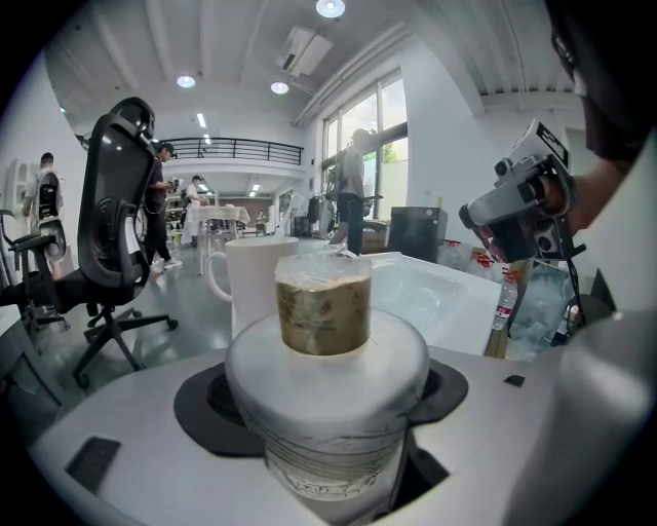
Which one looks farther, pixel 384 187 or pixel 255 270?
pixel 384 187

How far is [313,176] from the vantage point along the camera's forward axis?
4.82m

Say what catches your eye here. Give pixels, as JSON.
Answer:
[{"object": "bottle", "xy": [325, 383]}]

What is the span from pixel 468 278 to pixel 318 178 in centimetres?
539.8

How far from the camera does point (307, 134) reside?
15.556ft

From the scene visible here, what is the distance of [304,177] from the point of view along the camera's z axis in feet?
17.53

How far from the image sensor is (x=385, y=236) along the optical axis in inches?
121.95

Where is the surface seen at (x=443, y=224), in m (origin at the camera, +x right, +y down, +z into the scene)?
(1.377, -0.469, 1.547)

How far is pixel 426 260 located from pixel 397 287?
140.4cm

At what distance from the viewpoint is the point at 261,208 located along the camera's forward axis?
6.37 meters

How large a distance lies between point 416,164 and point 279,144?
4.99 metres

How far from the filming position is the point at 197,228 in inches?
52.09

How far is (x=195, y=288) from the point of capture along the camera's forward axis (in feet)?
3.88

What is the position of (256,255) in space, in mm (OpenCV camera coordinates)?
(-65, -8, 134)

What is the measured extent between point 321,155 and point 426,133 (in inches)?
147.34

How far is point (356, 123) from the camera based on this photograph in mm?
3281

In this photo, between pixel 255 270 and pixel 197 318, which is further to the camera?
pixel 197 318
